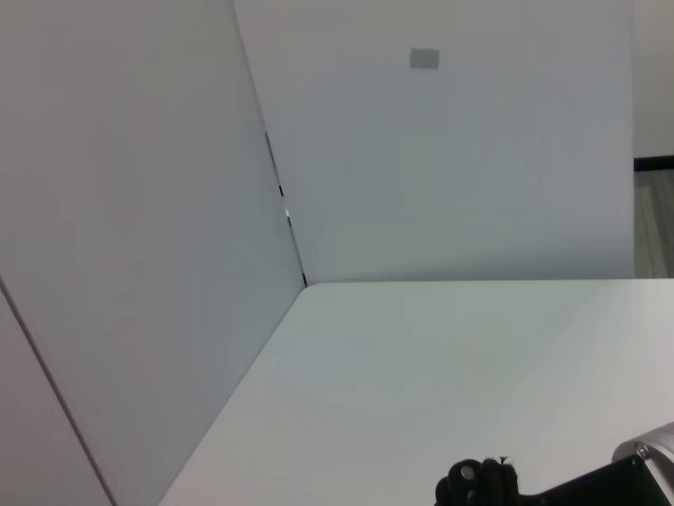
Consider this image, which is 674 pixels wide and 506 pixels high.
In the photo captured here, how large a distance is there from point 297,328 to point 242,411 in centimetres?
14.5

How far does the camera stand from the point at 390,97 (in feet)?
2.335

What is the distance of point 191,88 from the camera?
631mm

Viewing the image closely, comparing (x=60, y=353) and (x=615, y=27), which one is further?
(x=615, y=27)

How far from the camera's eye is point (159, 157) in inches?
22.81

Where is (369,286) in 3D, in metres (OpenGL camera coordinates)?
(0.050, -0.038, -0.816)

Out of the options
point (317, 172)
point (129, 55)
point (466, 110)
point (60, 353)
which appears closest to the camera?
point (60, 353)

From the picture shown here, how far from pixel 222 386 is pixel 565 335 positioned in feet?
1.139

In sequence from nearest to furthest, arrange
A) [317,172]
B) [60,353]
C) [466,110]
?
[60,353]
[466,110]
[317,172]

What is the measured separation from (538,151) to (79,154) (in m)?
0.461

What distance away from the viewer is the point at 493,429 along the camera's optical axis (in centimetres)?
55.0

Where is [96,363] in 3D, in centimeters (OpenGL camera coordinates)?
(-17.9, -8.2, -49.7)

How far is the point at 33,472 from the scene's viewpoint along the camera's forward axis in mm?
438

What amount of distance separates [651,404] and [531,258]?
248 mm

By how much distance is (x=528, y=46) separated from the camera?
647 millimetres

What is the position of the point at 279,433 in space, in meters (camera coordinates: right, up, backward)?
(-0.047, -0.167, -0.606)

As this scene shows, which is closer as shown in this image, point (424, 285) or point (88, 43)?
point (88, 43)

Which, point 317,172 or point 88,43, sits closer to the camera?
point 88,43

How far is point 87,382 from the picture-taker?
48.8cm

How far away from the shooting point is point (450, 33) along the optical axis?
662 mm

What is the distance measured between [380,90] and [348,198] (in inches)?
5.50

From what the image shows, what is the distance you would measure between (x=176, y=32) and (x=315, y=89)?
0.581 feet

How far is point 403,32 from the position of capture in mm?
675
